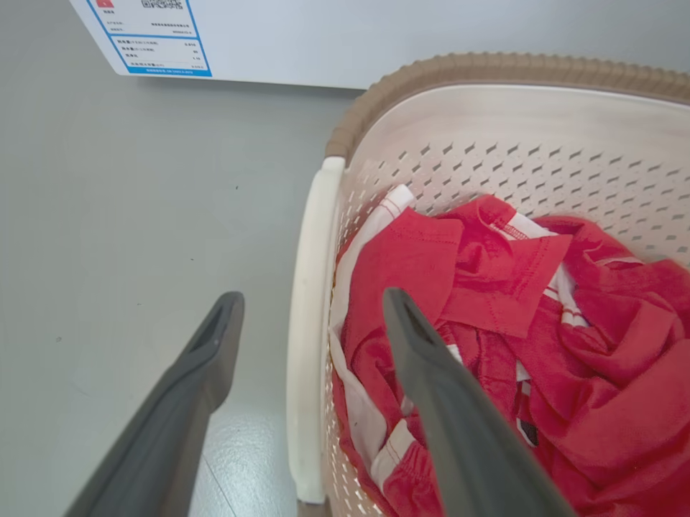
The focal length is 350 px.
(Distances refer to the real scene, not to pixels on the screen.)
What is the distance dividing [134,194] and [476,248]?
0.882ft

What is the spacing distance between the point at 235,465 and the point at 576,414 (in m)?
0.22

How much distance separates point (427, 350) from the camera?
84mm

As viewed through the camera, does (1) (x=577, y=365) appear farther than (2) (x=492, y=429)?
Yes

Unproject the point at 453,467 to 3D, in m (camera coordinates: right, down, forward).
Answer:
(0.020, 0.039, 0.066)

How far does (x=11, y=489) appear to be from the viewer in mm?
214

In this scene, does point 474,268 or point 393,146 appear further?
point 474,268

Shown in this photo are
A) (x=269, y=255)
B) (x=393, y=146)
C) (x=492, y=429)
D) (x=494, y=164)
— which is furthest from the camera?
(x=269, y=255)

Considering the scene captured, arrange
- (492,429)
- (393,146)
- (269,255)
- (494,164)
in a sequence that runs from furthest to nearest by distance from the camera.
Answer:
(269,255)
(494,164)
(393,146)
(492,429)

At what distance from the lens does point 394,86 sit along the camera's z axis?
0.507 ft

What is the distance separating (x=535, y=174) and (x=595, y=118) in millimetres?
51

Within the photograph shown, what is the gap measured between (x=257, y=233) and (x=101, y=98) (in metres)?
0.19

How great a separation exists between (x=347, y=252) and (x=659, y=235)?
0.740 ft

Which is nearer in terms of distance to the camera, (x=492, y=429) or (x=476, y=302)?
(x=492, y=429)

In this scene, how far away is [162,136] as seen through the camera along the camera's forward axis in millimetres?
294

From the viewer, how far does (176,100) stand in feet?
1.00

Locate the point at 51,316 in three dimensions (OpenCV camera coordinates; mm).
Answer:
(-222, 43, 246)

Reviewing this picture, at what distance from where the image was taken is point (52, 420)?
230 mm

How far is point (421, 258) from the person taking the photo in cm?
23.5

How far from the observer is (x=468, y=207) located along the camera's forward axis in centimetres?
25.3

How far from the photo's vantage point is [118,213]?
272mm

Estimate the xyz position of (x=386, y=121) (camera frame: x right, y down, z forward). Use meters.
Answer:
(0.019, -0.063, 0.166)

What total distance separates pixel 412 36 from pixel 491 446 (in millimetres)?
264
